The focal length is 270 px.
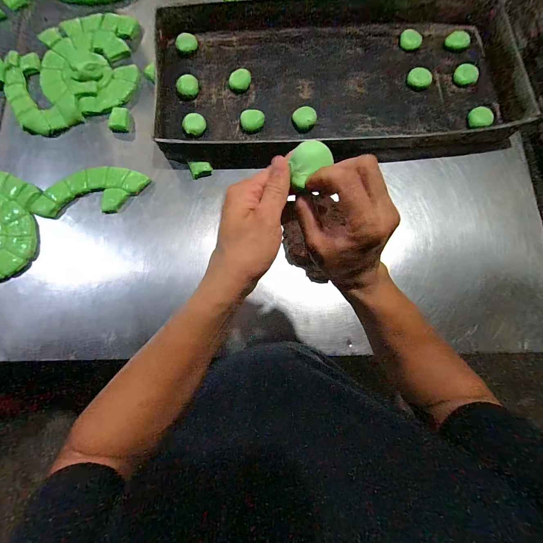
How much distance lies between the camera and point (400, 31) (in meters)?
0.68

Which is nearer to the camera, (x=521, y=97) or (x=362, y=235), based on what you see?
(x=362, y=235)

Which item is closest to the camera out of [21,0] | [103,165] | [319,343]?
[319,343]

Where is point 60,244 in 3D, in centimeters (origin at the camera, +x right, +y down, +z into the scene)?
(-44.5, -5.7, 57.2)

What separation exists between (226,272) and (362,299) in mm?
149

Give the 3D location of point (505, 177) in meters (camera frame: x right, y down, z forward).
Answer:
(0.528, -0.213, 0.614)

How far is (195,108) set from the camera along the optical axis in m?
0.64

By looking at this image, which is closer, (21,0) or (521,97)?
(521,97)

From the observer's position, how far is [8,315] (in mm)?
554

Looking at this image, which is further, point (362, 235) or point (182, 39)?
point (182, 39)

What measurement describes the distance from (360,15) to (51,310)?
3.267 feet

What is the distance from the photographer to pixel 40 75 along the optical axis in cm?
64.8

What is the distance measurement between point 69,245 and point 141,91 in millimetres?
400

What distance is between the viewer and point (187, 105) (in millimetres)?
629

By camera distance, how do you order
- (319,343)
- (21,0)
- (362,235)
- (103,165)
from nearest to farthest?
(362,235) → (319,343) → (103,165) → (21,0)

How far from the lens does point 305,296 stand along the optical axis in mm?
559

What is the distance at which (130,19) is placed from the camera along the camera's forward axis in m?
0.69

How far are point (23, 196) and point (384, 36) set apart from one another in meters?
0.93

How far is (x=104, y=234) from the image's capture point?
0.58m

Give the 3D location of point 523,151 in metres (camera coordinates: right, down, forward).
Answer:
(0.582, -0.276, 0.628)

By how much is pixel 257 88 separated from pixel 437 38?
46.1 cm

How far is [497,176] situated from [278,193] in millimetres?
648

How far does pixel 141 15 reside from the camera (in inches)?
27.61
